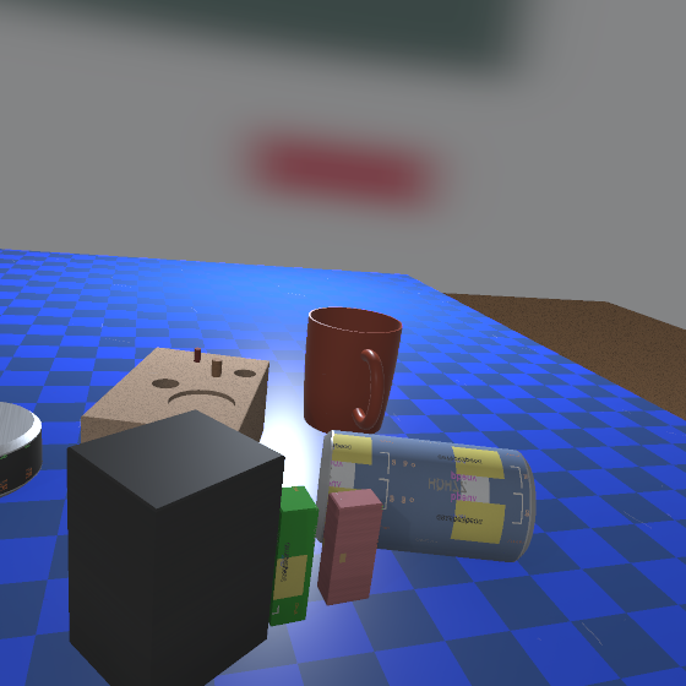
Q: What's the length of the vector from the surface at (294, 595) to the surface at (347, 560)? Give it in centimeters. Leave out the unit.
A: 3
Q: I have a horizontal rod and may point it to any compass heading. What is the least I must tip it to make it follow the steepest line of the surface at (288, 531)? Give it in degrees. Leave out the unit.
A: 90
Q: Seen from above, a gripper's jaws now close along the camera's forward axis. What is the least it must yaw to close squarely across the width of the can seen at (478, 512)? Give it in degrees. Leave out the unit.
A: 0
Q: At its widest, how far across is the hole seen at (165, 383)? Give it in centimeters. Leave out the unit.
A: 2
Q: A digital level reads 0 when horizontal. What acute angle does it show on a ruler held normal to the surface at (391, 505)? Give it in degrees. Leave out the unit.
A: 18
